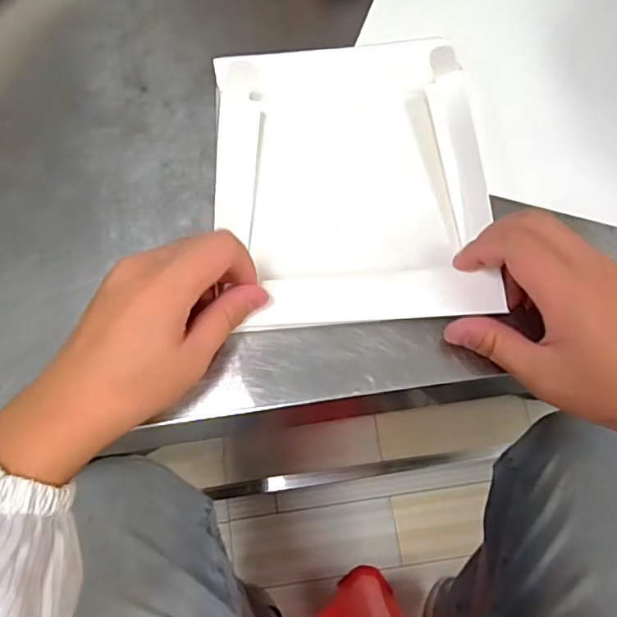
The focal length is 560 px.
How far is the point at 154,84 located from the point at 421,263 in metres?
0.246

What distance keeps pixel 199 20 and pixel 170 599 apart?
473 millimetres

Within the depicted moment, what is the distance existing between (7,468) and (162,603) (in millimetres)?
253

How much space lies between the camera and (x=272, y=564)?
1.077m

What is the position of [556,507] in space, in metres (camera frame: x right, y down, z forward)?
(0.223, 0.179, 0.506)

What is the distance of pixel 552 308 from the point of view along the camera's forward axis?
0.287m

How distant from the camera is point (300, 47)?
44.7 centimetres

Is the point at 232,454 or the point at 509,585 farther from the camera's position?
the point at 232,454

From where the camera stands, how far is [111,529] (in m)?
0.473

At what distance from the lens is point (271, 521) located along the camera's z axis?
43.26 inches

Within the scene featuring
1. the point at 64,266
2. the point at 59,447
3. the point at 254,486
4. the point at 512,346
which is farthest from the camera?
the point at 254,486

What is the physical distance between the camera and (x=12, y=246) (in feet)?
1.237

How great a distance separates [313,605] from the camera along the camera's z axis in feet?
3.215

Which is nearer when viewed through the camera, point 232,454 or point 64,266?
point 64,266

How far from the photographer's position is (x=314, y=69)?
42.9 cm

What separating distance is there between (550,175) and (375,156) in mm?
119

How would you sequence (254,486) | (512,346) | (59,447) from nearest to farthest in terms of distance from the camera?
(59,447)
(512,346)
(254,486)

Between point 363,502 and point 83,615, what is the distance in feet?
2.356

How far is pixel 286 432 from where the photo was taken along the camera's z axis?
3.691 ft

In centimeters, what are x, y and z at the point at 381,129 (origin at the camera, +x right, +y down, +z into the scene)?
(5.3, -13.1, 41.1)

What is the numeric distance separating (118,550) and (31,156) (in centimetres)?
31.9

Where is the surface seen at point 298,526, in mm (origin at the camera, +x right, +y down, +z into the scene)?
(-20, 424, 1096)

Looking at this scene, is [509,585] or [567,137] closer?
[567,137]
